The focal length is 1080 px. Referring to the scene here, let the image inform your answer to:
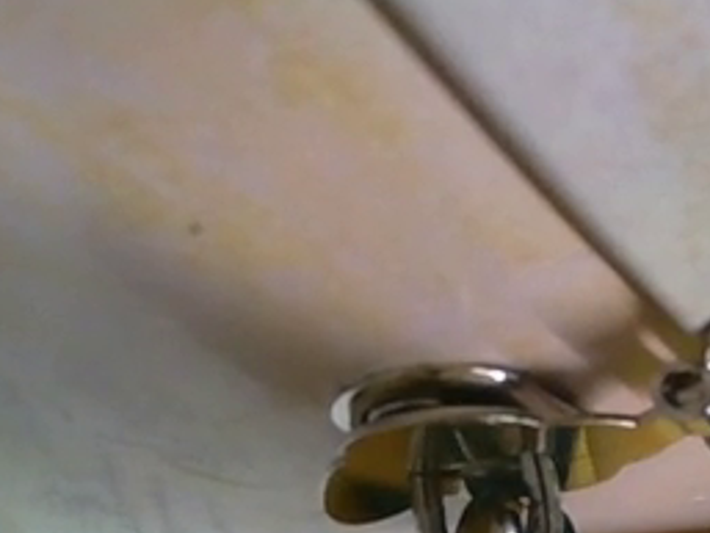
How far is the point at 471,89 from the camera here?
5.2cm

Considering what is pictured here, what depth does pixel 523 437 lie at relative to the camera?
3.08 inches

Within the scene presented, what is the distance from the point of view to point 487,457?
0.078 m

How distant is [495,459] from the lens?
7.8 cm
